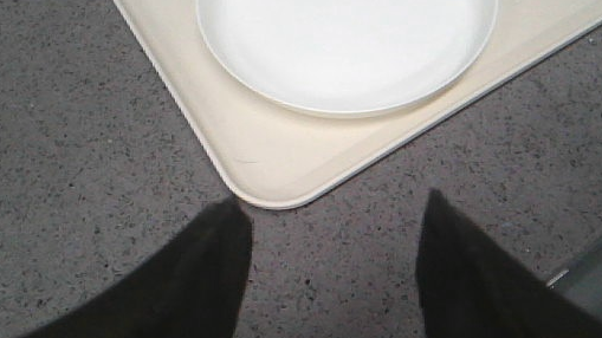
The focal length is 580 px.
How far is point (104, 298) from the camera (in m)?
0.082
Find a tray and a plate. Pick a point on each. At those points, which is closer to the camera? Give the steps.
Tray: pixel (276, 155), depth ≈ 31.5 cm
Plate: pixel (347, 2), depth ≈ 37.1 cm
Compare the depths: 31.5 < 37.1
Closer: tray
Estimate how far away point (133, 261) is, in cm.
28.6
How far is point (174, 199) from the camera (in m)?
0.305
